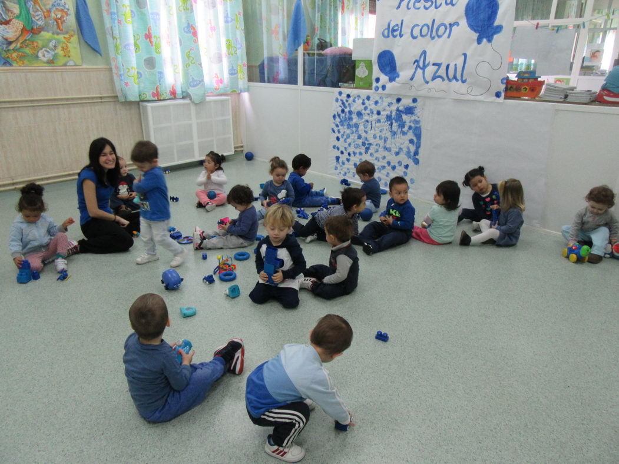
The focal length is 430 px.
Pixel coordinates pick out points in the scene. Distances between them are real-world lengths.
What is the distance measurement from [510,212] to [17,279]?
3775 mm

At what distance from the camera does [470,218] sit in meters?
4.14

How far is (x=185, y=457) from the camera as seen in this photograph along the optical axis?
67.2 inches

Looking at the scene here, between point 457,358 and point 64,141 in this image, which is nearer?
point 457,358

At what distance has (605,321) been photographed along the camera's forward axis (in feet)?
8.54

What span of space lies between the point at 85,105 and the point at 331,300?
4073 millimetres

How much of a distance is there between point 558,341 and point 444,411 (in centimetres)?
94

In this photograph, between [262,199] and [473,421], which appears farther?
[262,199]

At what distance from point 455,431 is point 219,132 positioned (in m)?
5.17

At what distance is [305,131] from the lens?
18.6ft

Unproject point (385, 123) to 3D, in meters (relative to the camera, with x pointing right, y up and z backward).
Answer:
(0.84, 1.19, -4.78)

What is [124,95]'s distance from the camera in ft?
17.0

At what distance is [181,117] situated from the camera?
18.4 ft

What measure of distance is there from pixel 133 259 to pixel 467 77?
3.35m

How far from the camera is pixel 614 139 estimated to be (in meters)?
3.42

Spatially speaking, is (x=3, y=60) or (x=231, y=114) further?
(x=231, y=114)

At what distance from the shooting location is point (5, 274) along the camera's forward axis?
308cm

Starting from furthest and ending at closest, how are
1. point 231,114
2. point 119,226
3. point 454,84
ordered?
point 231,114, point 454,84, point 119,226

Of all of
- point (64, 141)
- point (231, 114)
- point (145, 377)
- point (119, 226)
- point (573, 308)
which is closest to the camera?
point (145, 377)

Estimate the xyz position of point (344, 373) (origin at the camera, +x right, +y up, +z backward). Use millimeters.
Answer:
(176, -704, -2154)

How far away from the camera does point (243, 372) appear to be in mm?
2156

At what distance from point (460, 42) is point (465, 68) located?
23 cm

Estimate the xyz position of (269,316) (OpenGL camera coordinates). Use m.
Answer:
(-0.24, -0.51, -2.62)
